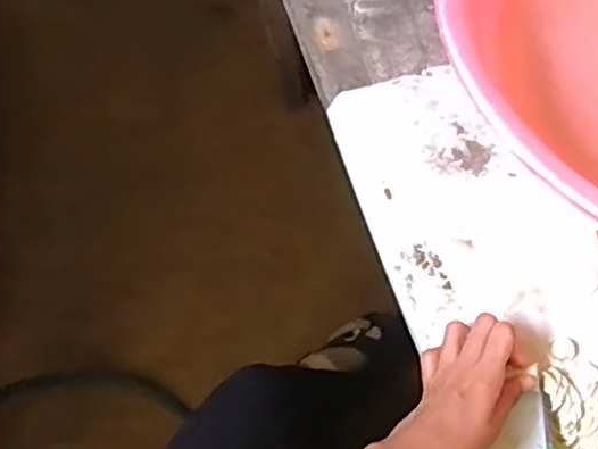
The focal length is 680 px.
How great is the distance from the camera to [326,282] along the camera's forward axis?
1.143m

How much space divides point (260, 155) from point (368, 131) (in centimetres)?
68.5

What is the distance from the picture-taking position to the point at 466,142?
565 millimetres

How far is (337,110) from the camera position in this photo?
0.598 metres

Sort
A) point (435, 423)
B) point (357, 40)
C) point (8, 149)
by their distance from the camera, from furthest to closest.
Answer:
point (8, 149) → point (357, 40) → point (435, 423)

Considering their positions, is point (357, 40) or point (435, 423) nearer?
point (435, 423)

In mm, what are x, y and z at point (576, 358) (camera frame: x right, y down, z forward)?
(209, 101, 477)

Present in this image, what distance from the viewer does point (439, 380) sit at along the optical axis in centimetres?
46.2

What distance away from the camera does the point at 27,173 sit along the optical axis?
133.9 centimetres

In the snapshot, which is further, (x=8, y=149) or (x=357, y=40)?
(x=8, y=149)

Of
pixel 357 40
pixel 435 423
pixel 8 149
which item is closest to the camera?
pixel 435 423

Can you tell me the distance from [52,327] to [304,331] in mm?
427

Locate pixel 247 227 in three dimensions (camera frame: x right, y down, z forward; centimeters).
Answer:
(-8.1, 0.9, 123.5)

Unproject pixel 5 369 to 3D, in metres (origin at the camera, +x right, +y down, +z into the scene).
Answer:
(-0.464, 0.243, 1.222)

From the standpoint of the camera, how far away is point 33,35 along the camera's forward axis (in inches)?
55.99

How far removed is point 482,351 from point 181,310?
2.744ft

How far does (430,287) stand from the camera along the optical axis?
1.715 feet

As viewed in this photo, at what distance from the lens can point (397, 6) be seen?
625 millimetres

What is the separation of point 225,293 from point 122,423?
25.8 cm

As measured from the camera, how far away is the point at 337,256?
115.2 centimetres

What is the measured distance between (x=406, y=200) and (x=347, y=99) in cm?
10.7

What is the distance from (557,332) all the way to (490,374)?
0.085m
